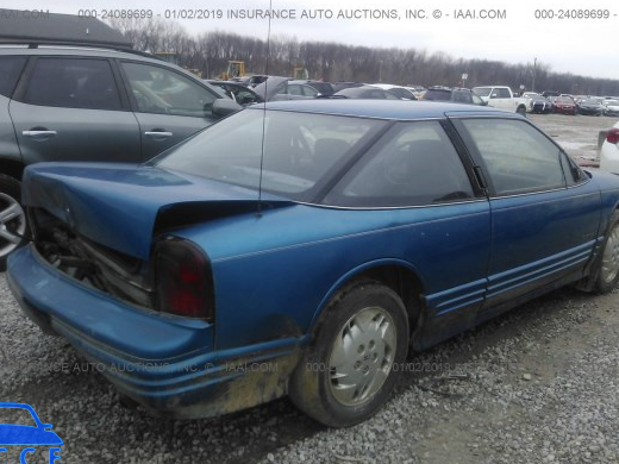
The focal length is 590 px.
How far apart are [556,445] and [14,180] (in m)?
3.92

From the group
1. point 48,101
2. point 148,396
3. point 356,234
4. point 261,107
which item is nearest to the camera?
point 148,396

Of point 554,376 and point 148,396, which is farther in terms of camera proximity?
point 554,376

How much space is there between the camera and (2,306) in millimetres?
3733

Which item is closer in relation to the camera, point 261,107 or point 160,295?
point 160,295

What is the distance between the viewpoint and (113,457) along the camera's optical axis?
7.81ft

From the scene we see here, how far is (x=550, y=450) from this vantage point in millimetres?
2612

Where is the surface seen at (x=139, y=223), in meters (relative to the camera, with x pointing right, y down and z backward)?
(-0.61, -0.03, -2.13)

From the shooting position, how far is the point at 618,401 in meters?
3.04

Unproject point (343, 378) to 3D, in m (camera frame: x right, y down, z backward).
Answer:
(0.15, 0.64, -2.59)

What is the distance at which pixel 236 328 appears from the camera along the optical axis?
2157 millimetres

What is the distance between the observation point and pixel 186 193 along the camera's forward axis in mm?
2365

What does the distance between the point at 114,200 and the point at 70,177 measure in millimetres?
433

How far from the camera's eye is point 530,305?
14.3 ft

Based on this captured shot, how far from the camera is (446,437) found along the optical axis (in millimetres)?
2675

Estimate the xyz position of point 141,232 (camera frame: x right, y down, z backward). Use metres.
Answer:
(-0.61, 0.00, -2.13)

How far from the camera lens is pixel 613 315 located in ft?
13.8

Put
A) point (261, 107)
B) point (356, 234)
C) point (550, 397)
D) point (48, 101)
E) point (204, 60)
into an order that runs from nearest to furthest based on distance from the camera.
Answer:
point (356, 234) < point (550, 397) < point (261, 107) < point (48, 101) < point (204, 60)

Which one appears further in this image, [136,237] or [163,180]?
[163,180]

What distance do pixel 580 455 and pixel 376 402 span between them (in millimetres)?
889

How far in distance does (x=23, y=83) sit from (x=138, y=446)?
10.8 feet

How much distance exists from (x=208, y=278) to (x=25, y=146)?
3.05 m

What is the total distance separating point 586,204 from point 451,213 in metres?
1.56
